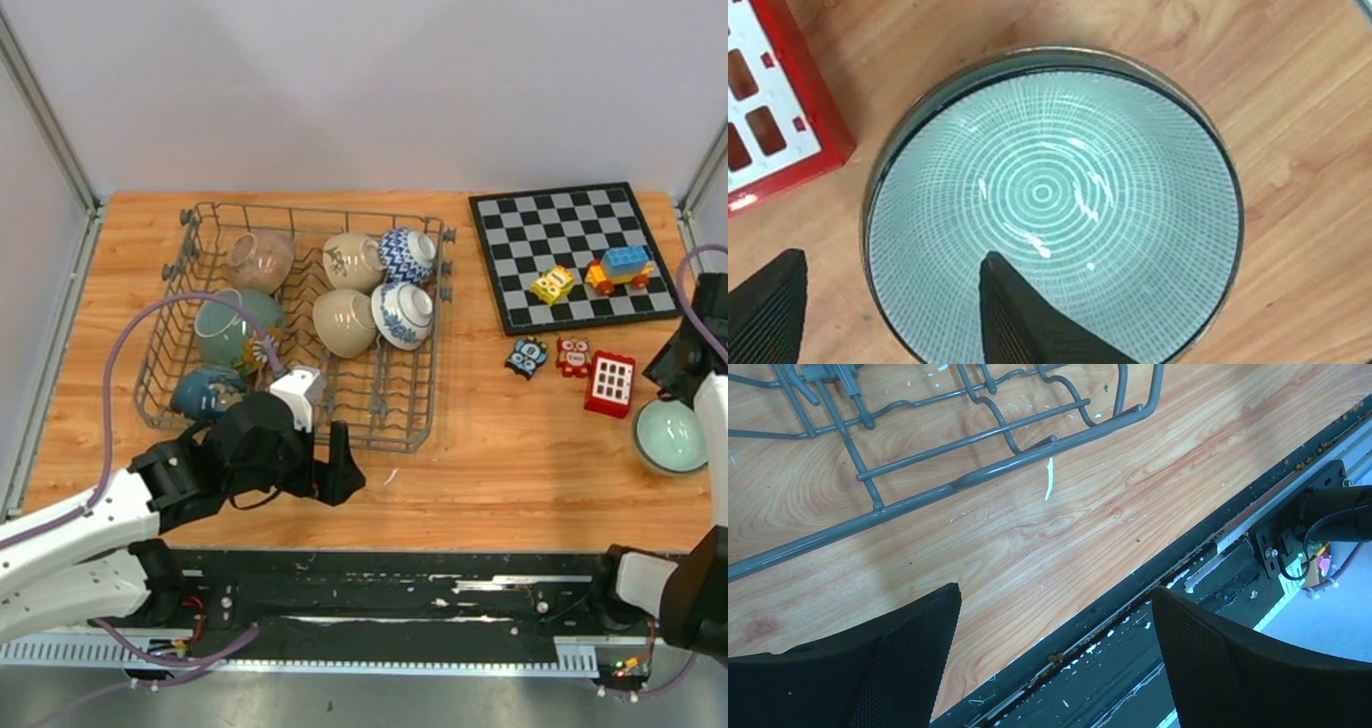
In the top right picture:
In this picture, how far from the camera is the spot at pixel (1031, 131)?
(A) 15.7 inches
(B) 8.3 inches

(B) 8.3 inches

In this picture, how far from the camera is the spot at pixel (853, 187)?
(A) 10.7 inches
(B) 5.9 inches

(A) 10.7 inches

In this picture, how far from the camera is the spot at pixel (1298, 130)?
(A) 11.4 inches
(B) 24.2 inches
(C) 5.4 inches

(A) 11.4 inches

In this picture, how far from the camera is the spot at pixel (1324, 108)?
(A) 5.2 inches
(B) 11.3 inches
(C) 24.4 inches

(B) 11.3 inches

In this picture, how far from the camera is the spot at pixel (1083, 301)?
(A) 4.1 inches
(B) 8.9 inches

(B) 8.9 inches

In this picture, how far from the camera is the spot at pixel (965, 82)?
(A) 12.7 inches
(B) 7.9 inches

(B) 7.9 inches

